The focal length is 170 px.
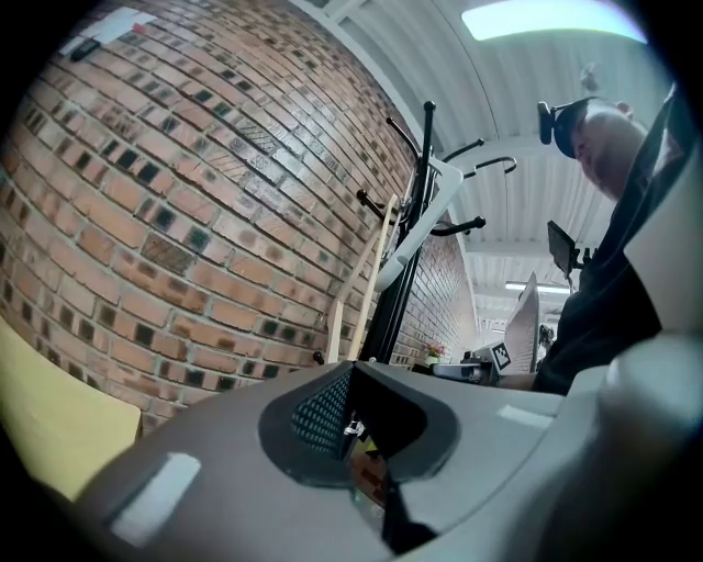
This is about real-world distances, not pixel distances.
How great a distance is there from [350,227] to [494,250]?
2633 millimetres

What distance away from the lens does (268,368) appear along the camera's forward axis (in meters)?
0.399

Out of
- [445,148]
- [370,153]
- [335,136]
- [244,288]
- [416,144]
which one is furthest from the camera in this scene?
[445,148]

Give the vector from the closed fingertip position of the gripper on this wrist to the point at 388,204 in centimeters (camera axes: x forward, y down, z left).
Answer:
(20.9, -21.0, -6.8)

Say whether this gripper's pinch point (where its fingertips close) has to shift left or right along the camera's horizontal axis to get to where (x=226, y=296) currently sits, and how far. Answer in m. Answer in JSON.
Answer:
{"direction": "left", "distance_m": 0.294}

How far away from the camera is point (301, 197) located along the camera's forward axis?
1.437ft

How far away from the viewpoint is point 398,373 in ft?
0.289

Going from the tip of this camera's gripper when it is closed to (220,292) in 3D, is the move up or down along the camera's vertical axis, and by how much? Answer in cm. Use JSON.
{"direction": "up", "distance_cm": 2.7}

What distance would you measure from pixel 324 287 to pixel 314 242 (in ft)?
0.468

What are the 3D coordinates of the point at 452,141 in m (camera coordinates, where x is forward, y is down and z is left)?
(1.165, -1.352, -0.971)

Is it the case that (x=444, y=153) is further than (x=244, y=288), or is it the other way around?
(x=444, y=153)

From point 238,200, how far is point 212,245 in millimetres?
123

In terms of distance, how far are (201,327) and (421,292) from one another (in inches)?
43.42

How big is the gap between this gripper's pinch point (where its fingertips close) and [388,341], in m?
0.172

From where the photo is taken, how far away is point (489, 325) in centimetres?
440.6

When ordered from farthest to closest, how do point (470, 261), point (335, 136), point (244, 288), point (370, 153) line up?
point (470, 261) → point (370, 153) → point (335, 136) → point (244, 288)

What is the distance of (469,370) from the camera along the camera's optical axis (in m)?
0.267

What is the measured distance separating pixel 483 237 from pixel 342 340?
9.058ft

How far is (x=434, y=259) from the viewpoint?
47.46 inches

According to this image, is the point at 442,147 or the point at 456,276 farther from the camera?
the point at 456,276

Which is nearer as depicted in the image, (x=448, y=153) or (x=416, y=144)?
(x=416, y=144)

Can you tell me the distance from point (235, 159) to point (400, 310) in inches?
19.97

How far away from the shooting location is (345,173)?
54.1 cm

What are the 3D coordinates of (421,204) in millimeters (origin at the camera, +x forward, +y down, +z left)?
(329, -168, -153)

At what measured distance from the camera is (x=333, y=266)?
53.5 cm

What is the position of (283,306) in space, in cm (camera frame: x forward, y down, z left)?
(42.8, 7.1, 18.2)

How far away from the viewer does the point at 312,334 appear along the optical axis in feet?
1.623
